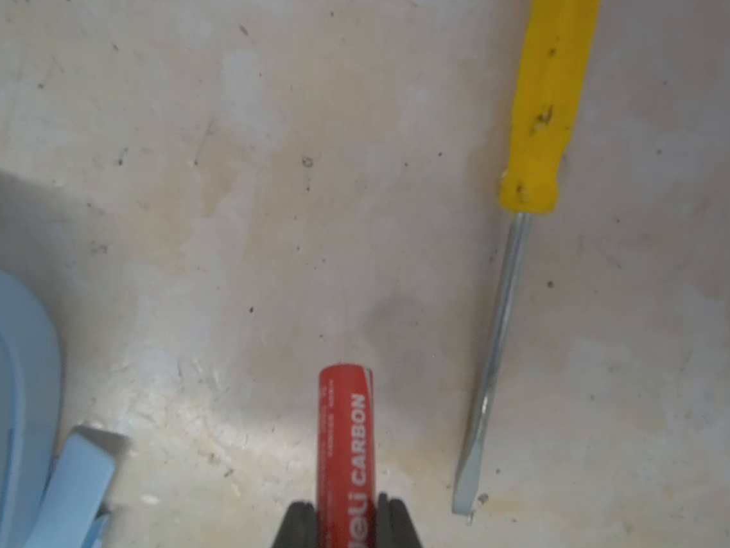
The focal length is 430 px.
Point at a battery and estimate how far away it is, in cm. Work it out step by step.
Location: (348, 441)
Endpoints: (317, 494), (374, 494)
Span in pixels = 374 - 317 = 57 px
Actual span ≈ 1.2 cm
Distance from the camera = focal length * actual span / span in pixels = 430 * 1.2 / 57 = 9.1 cm
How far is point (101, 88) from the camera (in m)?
0.111
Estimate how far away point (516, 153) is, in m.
0.112
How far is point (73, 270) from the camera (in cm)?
11.7
